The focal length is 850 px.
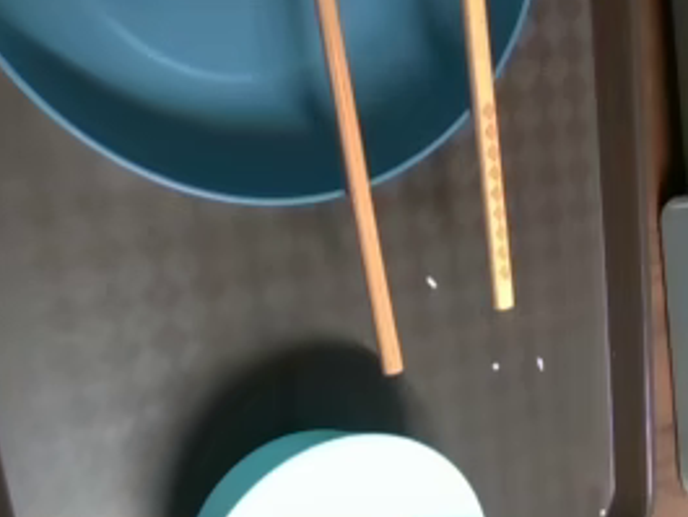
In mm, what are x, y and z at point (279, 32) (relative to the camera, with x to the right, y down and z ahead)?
(-23, -81, 312)

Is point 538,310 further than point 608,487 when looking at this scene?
No

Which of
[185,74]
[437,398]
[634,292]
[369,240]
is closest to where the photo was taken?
[369,240]

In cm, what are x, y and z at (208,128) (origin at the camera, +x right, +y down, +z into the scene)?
(-4.7, -4.5, 29.8)

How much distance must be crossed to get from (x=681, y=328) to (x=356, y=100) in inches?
8.27

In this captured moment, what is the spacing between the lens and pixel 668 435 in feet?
1.406

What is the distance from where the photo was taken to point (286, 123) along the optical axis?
1.023ft

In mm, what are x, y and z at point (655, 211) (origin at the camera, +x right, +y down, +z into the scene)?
(151, -22, 407)

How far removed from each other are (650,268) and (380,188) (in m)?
0.139

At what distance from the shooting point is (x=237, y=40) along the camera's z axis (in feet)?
1.003

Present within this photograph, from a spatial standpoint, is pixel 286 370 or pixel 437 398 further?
pixel 437 398

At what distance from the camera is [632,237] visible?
395mm

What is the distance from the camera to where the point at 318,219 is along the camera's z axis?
32.8 cm

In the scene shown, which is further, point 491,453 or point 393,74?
point 491,453

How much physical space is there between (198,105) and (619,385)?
0.788 feet

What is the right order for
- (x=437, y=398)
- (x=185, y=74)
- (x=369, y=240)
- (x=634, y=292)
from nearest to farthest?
(x=369, y=240)
(x=185, y=74)
(x=437, y=398)
(x=634, y=292)

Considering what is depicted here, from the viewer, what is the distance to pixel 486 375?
0.371 meters

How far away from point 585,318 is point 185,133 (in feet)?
0.679

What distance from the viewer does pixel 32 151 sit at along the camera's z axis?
0.922 feet

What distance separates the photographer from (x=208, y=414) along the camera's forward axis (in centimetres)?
31.6

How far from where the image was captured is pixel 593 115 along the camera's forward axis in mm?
381

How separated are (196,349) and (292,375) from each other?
4.0 centimetres
